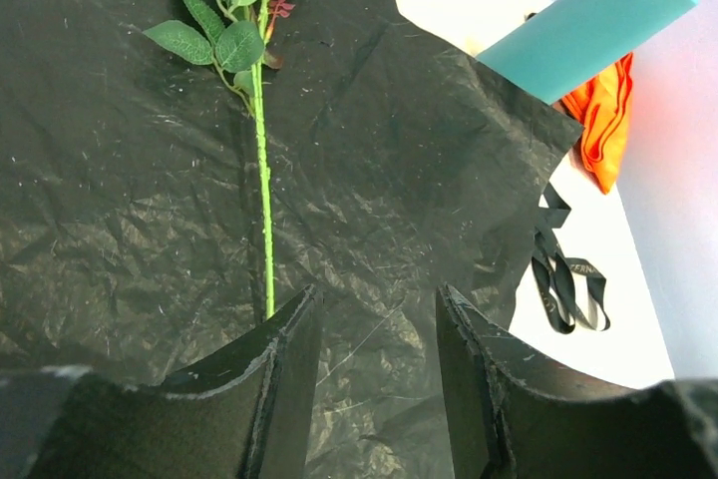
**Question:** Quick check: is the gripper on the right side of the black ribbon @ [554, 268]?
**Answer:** No.

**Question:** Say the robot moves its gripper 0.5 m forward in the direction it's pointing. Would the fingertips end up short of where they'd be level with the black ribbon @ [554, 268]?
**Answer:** No.

